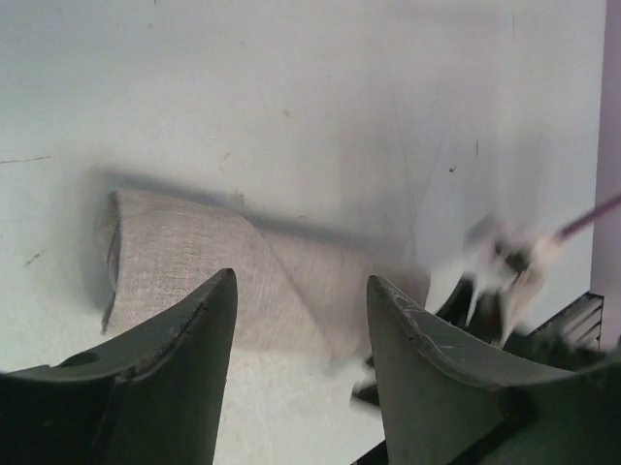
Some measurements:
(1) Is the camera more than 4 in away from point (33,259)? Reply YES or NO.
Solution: YES
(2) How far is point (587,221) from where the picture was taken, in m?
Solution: approx. 0.638 m
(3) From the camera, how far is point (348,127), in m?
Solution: approx. 0.332 m
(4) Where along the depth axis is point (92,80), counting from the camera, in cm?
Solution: approx. 22.0 cm
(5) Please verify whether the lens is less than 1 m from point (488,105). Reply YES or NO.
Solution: YES
